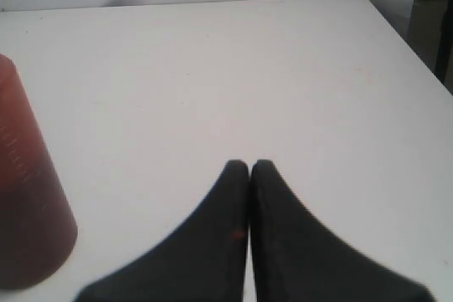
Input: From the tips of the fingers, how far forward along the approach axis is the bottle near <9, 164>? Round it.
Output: 0.11 metres
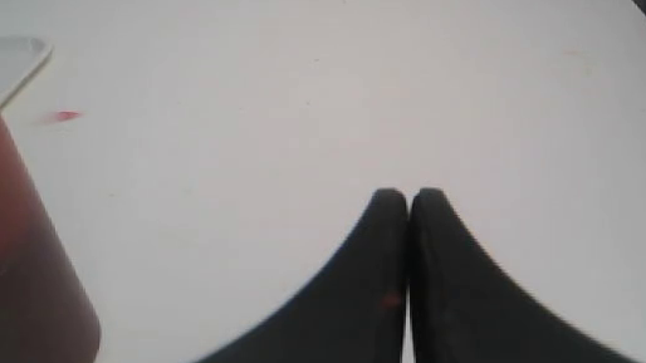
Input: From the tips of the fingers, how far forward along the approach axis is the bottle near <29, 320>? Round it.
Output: 0.11 metres
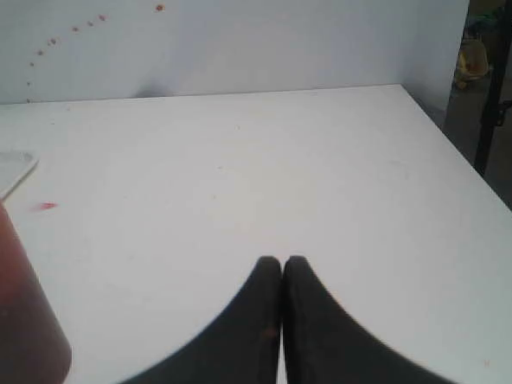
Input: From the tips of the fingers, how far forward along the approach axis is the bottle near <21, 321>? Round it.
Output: 0.11 metres
